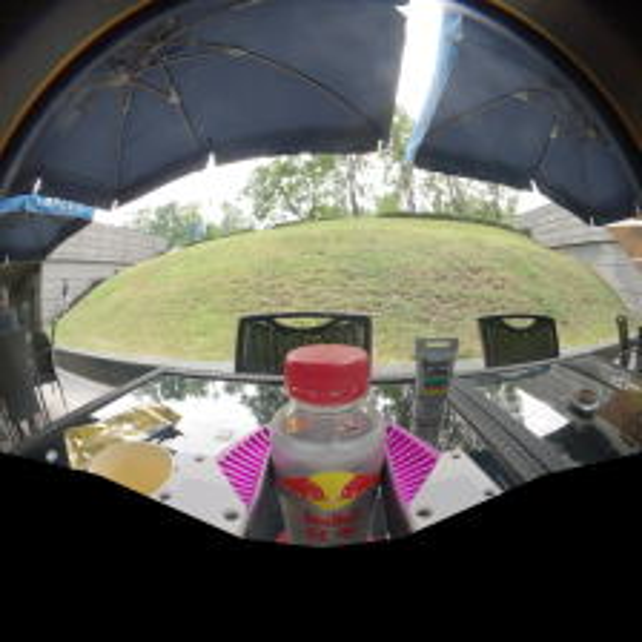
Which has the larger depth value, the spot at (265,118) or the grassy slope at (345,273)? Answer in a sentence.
Between the spot at (265,118) and the grassy slope at (345,273), the object deeper in the scene is the grassy slope at (345,273).

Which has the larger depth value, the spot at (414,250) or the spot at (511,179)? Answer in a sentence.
Between the spot at (414,250) and the spot at (511,179), the object deeper in the scene is the spot at (414,250).

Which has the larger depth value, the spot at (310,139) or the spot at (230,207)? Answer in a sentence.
Between the spot at (310,139) and the spot at (230,207), the object deeper in the scene is the spot at (230,207).

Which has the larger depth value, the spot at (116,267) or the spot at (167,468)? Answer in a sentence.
Between the spot at (116,267) and the spot at (167,468), the object deeper in the scene is the spot at (116,267).

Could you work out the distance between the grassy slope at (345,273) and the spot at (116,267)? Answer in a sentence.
Taking depth into account, the grassy slope at (345,273) and the spot at (116,267) are 5.97 meters apart.

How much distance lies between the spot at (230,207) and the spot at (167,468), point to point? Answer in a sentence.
As the crow flies, the spot at (230,207) to the spot at (167,468) is 5.58 meters.

